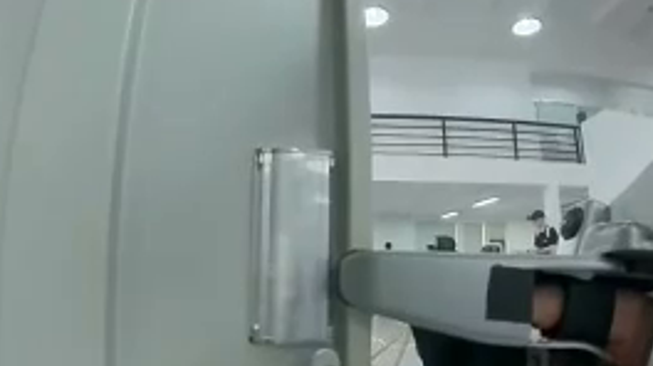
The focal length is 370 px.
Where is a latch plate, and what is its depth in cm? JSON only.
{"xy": [293, 241], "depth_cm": 17.8}
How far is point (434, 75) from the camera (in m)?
6.42
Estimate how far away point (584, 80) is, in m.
5.59
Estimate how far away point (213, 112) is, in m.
0.18
